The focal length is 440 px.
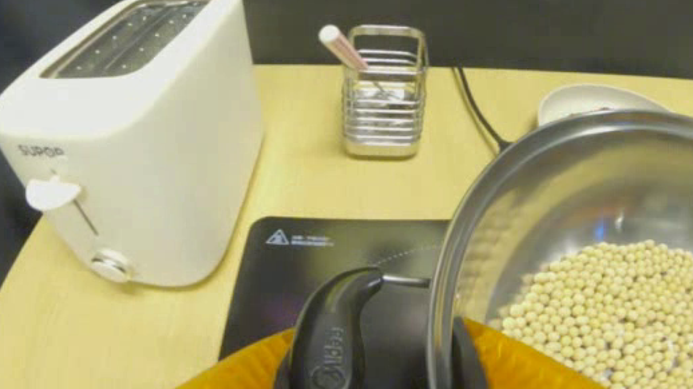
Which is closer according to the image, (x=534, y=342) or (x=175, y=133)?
(x=534, y=342)

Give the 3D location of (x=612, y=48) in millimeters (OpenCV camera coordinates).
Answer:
(408, -239, 527)

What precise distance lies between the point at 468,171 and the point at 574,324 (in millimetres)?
236

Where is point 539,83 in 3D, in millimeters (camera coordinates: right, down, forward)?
(261, -164, 515)

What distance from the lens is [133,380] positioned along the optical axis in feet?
0.815

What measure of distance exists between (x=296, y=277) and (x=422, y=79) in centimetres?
23.0

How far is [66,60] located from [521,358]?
31.8 cm

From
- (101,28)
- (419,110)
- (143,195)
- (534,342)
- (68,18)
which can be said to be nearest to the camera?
(534,342)

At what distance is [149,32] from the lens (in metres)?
0.267

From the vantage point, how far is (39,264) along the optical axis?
1.015ft

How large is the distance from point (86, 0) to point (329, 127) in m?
0.411

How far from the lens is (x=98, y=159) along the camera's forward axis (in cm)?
19.5

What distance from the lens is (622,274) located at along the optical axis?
198mm

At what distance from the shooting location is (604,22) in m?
0.496

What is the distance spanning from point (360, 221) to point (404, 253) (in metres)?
0.039

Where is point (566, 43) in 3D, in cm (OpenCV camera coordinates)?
(32.4, -24.3, 53.0)

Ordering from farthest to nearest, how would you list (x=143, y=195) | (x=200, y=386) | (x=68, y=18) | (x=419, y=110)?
(x=68, y=18) > (x=419, y=110) > (x=143, y=195) > (x=200, y=386)

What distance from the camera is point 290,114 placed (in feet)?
1.552

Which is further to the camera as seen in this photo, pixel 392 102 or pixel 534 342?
pixel 392 102

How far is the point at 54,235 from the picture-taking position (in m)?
0.333

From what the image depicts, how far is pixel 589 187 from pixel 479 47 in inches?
16.37

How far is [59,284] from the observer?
29.8 centimetres

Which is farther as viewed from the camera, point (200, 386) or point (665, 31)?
point (665, 31)
